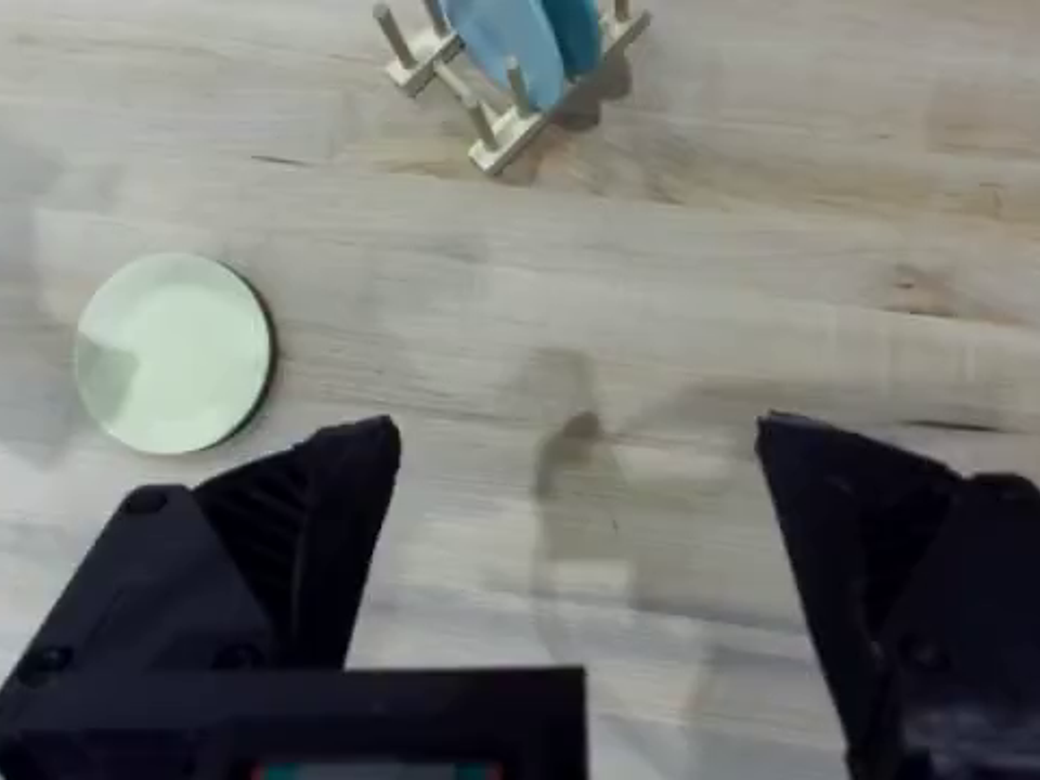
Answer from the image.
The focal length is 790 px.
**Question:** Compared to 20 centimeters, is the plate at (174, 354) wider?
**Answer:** no

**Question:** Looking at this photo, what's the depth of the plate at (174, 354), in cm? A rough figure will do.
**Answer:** 46 centimeters

